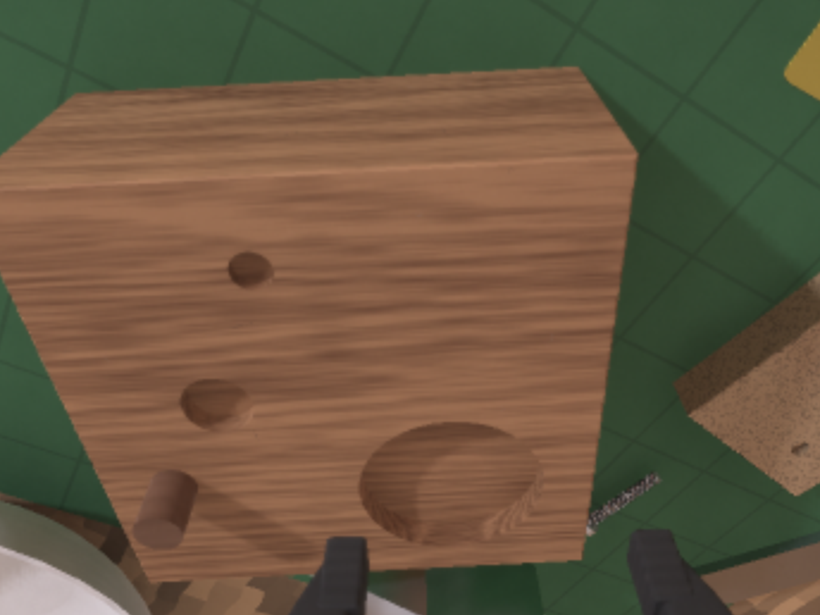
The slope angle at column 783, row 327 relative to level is 90 degrees.
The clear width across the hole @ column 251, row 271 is 9 mm.
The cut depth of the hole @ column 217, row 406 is 6 mm.
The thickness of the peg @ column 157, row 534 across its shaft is 12 mm.
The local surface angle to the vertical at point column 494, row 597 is 0 degrees.
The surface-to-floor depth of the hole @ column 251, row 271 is 3 mm.
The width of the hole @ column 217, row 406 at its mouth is 17 mm.
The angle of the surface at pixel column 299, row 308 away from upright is 90 degrees.
